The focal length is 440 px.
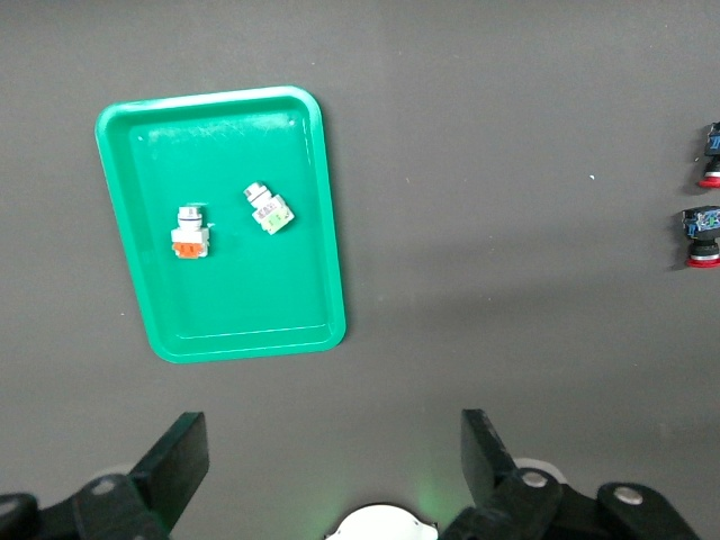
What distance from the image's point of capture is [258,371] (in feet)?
2.051

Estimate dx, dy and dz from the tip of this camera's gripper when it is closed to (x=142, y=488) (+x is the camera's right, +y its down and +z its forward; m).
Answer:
(-0.047, -0.006, -0.051)

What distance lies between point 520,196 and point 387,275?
0.650ft

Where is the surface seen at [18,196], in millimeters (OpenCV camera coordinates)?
(-438, -100, 549)

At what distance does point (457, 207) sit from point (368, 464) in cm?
41.3

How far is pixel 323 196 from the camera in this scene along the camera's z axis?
1.721ft

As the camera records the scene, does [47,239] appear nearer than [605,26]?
No

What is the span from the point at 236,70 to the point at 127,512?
20.37 inches

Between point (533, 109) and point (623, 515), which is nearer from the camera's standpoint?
point (623, 515)

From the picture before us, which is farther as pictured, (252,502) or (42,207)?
(252,502)

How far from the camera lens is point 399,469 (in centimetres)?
67.8

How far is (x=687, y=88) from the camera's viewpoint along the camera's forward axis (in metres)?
0.520

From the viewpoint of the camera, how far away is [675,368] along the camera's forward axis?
63.1 centimetres

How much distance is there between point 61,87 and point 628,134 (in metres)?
0.688

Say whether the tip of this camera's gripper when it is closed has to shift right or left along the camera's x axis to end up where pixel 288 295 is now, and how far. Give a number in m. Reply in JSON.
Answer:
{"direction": "left", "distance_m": 0.091}

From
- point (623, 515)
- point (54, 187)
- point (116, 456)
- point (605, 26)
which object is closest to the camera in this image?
point (623, 515)

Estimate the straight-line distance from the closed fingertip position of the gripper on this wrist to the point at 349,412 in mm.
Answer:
503

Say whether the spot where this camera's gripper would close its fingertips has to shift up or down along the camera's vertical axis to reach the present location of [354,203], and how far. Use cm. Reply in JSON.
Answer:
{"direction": "up", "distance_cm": 15.4}

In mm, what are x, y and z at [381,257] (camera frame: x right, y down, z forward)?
(24, -23, 577)

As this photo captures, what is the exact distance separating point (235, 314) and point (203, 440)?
465 millimetres

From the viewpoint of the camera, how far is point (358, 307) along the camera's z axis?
0.598 meters

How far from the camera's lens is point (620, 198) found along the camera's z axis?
558 millimetres

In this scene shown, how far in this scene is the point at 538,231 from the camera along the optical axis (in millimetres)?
569

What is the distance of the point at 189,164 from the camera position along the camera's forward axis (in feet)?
1.767

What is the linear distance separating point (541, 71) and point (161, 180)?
1.579ft

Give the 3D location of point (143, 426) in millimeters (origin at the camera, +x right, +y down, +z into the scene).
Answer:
(-331, 229, 651)

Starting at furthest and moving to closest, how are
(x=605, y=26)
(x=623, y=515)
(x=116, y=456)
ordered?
(x=116, y=456)
(x=605, y=26)
(x=623, y=515)
